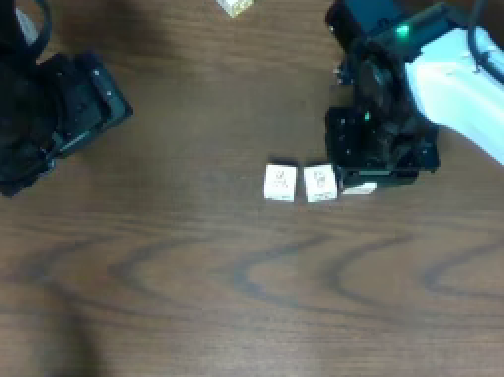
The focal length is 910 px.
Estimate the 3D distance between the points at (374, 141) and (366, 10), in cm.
12.2
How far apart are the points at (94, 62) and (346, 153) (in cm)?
24.1
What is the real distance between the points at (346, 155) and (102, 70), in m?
0.236
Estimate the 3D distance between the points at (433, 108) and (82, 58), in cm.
28.6
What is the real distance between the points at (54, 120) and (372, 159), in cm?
29.1
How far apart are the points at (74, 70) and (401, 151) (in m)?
0.295
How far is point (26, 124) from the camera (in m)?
0.650
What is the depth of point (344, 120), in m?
0.843
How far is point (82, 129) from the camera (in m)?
0.698
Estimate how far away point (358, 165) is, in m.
0.822
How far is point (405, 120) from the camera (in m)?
0.763
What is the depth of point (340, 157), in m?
0.822
